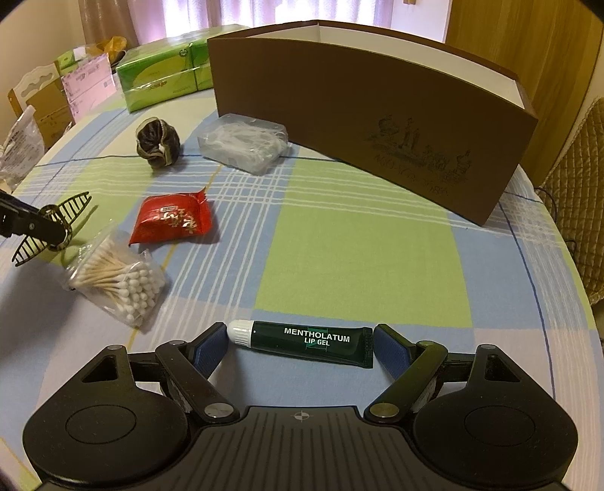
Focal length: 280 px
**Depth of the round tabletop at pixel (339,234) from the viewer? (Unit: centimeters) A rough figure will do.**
21 centimeters

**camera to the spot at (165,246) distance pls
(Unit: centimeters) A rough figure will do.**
20 centimeters

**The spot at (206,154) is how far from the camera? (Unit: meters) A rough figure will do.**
0.27 meters

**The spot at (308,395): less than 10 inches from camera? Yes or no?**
yes

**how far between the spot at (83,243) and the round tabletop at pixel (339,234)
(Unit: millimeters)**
233 millimeters

